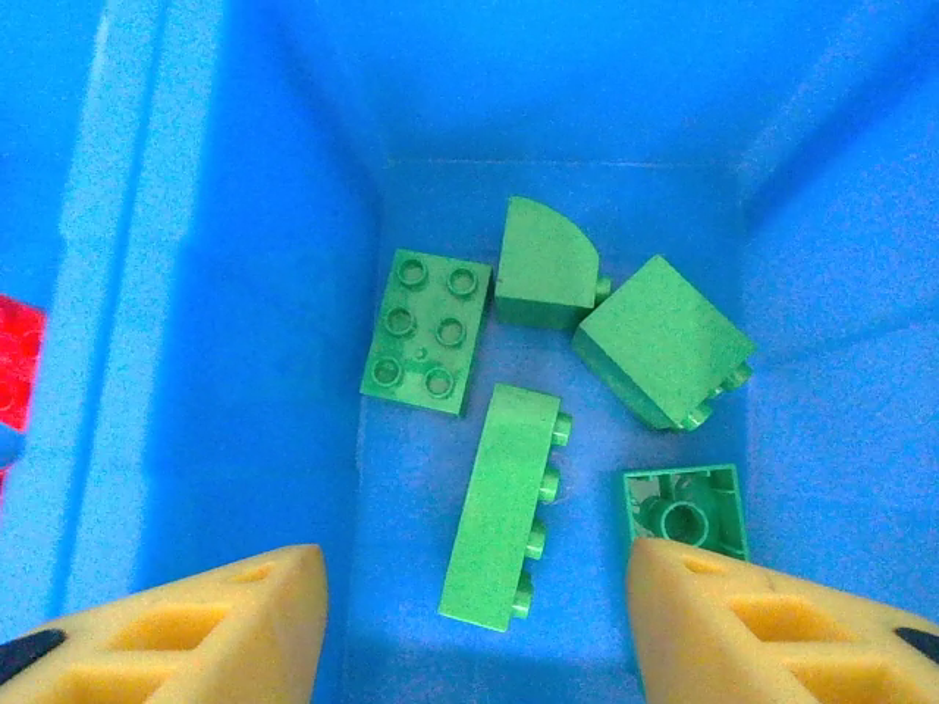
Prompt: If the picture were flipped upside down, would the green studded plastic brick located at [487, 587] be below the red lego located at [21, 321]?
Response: No.

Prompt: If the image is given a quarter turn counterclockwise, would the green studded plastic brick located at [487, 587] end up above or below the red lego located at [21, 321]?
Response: Above.

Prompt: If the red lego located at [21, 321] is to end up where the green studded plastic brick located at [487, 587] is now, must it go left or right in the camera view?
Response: Right.

